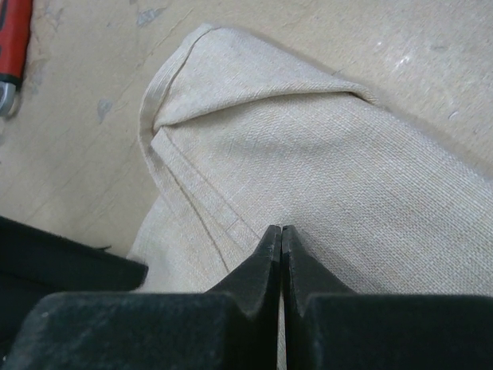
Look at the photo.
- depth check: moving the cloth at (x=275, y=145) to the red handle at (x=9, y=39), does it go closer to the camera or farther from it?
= farther
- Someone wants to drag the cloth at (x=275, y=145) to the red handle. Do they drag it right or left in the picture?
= left
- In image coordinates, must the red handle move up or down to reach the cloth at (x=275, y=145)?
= down
